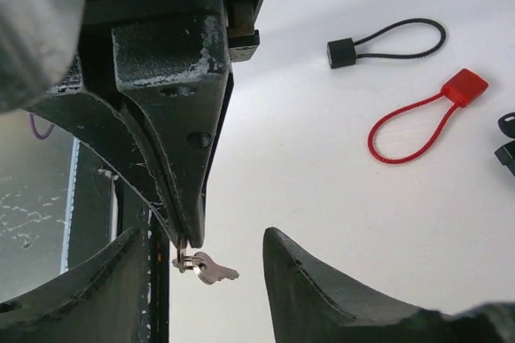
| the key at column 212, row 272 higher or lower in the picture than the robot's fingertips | lower |
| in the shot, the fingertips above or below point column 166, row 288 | above |
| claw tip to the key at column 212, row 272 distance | 3.1 centimeters |
